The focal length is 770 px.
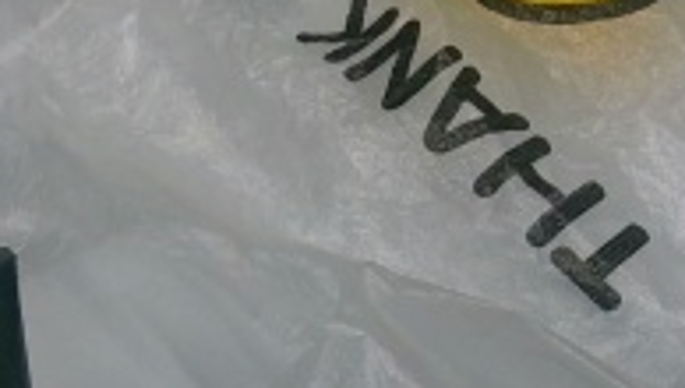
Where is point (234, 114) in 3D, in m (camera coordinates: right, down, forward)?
(-0.033, -0.024, 0.236)

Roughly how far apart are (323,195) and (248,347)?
0.05 meters

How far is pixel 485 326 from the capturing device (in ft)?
0.60

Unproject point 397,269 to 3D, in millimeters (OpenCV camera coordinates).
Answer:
(14, 19, 195)

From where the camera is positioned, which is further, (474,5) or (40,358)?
(474,5)

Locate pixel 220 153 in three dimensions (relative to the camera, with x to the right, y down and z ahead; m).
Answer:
(-0.036, -0.012, 0.227)

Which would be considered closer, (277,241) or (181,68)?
(277,241)

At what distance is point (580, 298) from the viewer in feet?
0.60

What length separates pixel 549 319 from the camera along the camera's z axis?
183 mm

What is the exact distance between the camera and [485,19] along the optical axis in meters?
0.23

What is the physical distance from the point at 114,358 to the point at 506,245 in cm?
10.2

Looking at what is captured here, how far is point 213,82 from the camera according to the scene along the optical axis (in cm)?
24.5

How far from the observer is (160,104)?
24.2cm

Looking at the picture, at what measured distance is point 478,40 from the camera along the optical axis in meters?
0.22

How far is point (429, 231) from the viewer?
7.76 inches

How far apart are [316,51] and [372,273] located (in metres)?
0.08

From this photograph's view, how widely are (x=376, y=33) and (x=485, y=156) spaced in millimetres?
59

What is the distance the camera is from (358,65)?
0.760 feet

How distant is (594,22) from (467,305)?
0.09 meters

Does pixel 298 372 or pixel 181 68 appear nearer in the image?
pixel 298 372

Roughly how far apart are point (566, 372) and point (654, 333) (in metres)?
0.02
